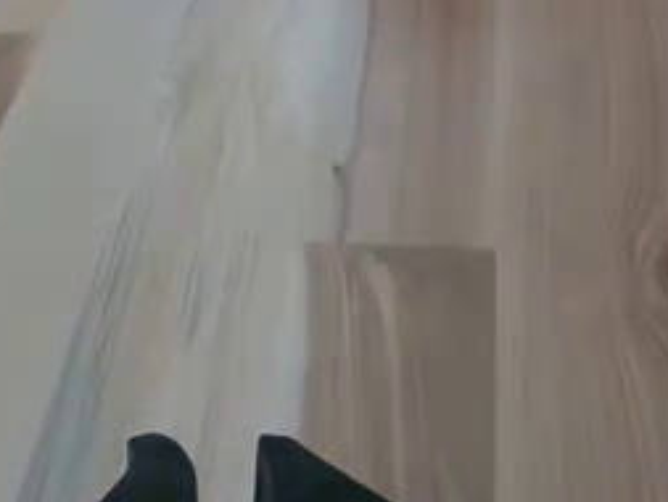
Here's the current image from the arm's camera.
1. Estimate the true distance between pixel [590, 125] and pixel [93, 392].
I get 12.6 cm.
2. What's the distance between pixel [212, 289] and pixel [278, 260]?
That's roughly 1.6 cm.
3. Say how much deeper pixel [278, 260] sits than pixel [59, 455].
My estimate is 3.0 cm.
